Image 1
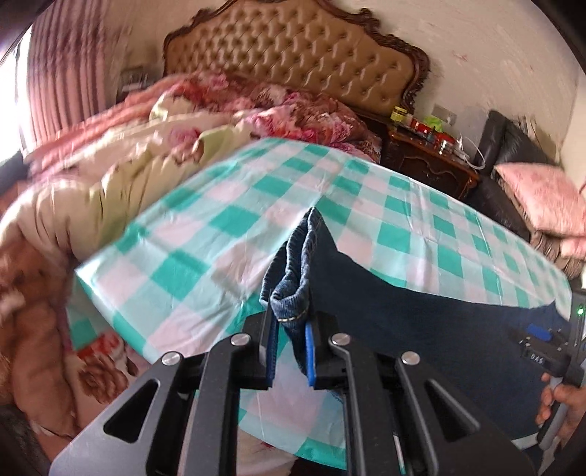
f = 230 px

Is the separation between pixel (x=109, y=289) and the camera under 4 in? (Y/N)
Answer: N
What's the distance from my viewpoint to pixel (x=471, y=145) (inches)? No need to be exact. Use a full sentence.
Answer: Seen from the camera, pixel (x=471, y=145) lies at a depth of 37 in.
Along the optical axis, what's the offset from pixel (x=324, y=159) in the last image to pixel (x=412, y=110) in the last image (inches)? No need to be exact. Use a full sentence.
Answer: Depth-wise, pixel (x=412, y=110) in the last image exceeds pixel (x=324, y=159) in the last image by 23 in.
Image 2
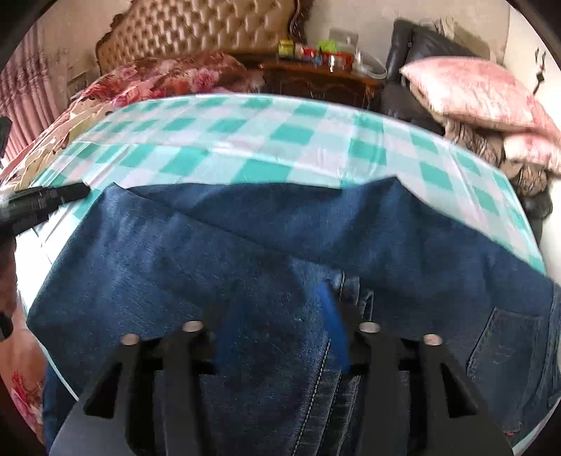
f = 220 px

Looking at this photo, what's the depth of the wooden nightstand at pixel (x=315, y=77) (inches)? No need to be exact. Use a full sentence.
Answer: The wooden nightstand at pixel (x=315, y=77) has a depth from the camera of 31 in.
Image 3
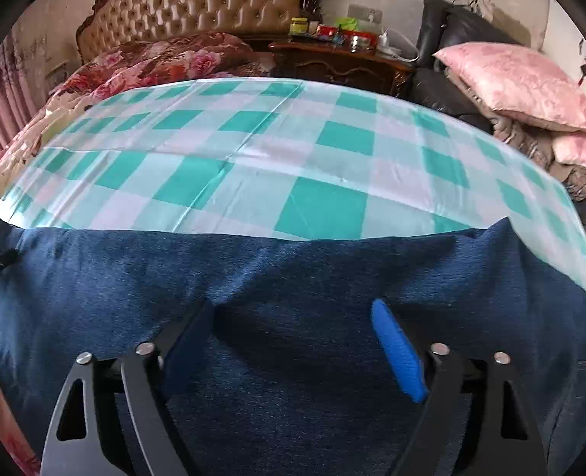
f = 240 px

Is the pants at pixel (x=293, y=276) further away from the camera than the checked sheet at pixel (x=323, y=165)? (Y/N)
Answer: N
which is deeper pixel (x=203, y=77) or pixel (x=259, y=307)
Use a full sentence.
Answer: Between pixel (x=203, y=77) and pixel (x=259, y=307), the more distant from the lens is pixel (x=203, y=77).
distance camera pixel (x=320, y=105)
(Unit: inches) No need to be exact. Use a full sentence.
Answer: The z-distance from the camera to pixel (x=320, y=105) is 11 in.
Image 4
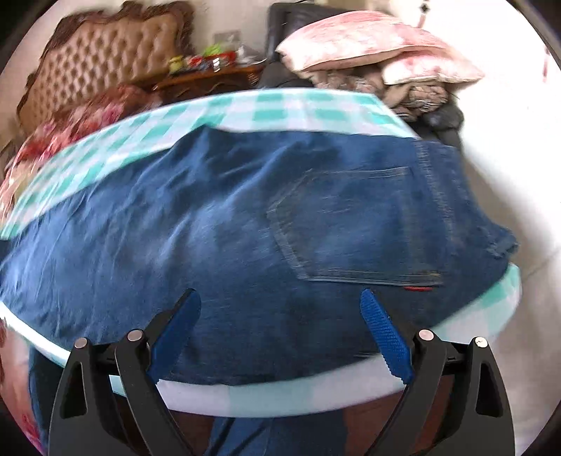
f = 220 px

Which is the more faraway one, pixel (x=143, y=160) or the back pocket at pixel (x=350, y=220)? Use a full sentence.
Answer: Of the pair pixel (x=143, y=160) and the back pocket at pixel (x=350, y=220), the one farther out is pixel (x=143, y=160).
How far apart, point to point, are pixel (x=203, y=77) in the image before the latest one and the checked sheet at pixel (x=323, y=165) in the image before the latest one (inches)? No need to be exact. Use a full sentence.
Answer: A string stretched from pixel (x=203, y=77) in the image before the latest one to the checked sheet at pixel (x=323, y=165) in the image before the latest one would measure 33 in.
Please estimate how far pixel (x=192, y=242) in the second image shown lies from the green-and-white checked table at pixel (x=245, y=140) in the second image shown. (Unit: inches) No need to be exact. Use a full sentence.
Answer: Pixel (x=192, y=242) in the second image shown and the green-and-white checked table at pixel (x=245, y=140) in the second image shown sit about 7 in from each other.
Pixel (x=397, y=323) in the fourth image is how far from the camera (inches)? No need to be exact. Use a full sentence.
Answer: From the lens, pixel (x=397, y=323) in the fourth image is about 3 in away.
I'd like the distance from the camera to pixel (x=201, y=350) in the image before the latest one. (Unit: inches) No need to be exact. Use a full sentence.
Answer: The distance between the camera and pixel (x=201, y=350) in the image before the latest one comes out to 4 in.
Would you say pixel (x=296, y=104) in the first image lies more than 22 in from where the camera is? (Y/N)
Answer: Y
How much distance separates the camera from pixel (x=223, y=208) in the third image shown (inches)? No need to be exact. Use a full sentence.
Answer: Pixel (x=223, y=208) in the third image shown has a depth from the camera of 6 in.
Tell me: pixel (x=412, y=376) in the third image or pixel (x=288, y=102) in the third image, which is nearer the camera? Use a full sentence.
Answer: In the depth comparison of pixel (x=412, y=376) in the third image and pixel (x=288, y=102) in the third image, the closer one is pixel (x=412, y=376) in the third image.
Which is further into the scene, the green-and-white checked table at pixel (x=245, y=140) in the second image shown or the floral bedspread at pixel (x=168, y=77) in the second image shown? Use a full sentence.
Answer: As for the green-and-white checked table at pixel (x=245, y=140) in the second image shown and the floral bedspread at pixel (x=168, y=77) in the second image shown, the farther away is the floral bedspread.
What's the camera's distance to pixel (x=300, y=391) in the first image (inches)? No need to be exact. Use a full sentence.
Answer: The picture puts pixel (x=300, y=391) in the first image at a depth of 7 in.
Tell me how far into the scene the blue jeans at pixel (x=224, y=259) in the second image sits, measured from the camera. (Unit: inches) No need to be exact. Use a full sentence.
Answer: The z-distance from the camera to the blue jeans at pixel (x=224, y=259) in the second image is 6 in.
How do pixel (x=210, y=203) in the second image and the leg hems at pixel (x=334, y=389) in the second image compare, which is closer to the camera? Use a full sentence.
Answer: Between pixel (x=210, y=203) in the second image and the leg hems at pixel (x=334, y=389) in the second image, the one that comes first in depth is the leg hems at pixel (x=334, y=389) in the second image.
